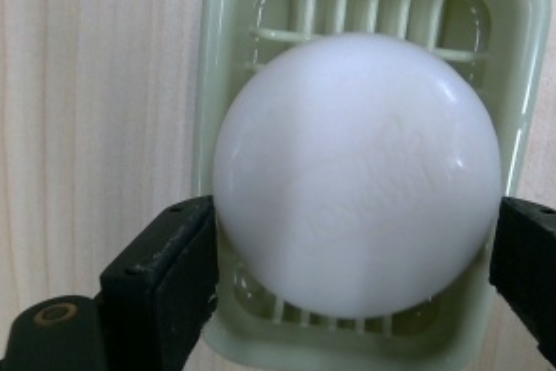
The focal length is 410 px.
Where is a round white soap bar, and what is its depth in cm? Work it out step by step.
Pixel: (356, 161)
Edge pixels: (357, 35), (357, 317)
Size in pixels = 317 − 35 = 282 px
Actual size ≈ 6.3 cm
Distance from the camera = focal length × actual size ÷ size in pixels = 410 × 6.3 ÷ 282 = 9.2 cm
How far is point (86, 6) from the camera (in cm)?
13.4
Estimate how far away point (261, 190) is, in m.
0.090
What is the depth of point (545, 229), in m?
0.078
